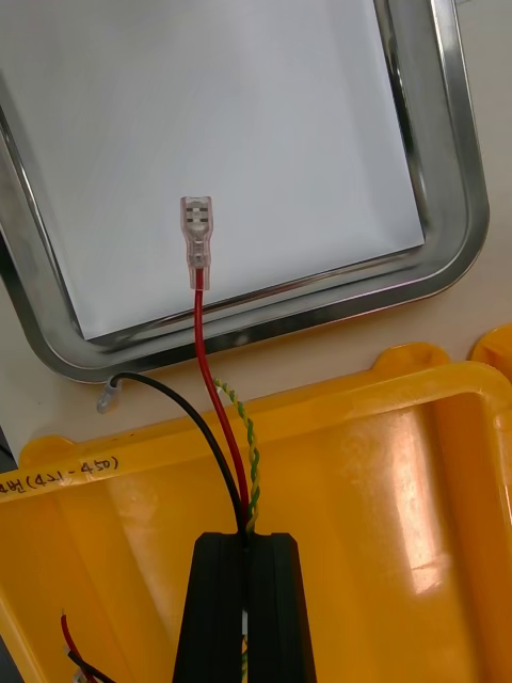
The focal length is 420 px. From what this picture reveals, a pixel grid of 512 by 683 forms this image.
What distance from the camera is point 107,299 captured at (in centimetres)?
25.8

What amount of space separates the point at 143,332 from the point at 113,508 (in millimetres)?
133

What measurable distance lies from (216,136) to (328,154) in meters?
0.063

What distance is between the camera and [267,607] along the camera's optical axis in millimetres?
82

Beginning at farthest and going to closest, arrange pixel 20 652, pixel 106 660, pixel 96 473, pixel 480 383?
pixel 106 660 > pixel 20 652 > pixel 96 473 > pixel 480 383

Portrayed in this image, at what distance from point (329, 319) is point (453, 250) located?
73 mm

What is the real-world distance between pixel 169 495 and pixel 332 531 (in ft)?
0.378

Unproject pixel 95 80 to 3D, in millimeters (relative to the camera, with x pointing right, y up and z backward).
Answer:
(-84, 144, -230)

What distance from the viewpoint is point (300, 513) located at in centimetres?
28.7

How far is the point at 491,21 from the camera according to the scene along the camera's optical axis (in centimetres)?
21.4

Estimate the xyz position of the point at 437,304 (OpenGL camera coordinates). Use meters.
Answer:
(0.114, 0.022, -0.250)

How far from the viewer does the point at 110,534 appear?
0.301 m

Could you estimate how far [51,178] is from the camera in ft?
0.801

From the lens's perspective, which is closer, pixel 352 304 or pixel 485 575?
pixel 352 304

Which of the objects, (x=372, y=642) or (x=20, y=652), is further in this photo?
(x=372, y=642)

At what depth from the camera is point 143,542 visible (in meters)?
0.301

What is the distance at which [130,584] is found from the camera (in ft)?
1.018

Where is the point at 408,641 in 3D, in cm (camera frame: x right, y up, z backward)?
(11.9, -22.2, -30.8)

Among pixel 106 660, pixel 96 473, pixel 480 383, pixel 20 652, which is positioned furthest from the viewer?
pixel 106 660

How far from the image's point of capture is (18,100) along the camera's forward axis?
9.26 inches

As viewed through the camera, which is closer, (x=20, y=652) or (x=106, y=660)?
(x=20, y=652)

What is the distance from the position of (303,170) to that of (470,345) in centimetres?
14.4

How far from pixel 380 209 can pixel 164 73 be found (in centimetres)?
14.0
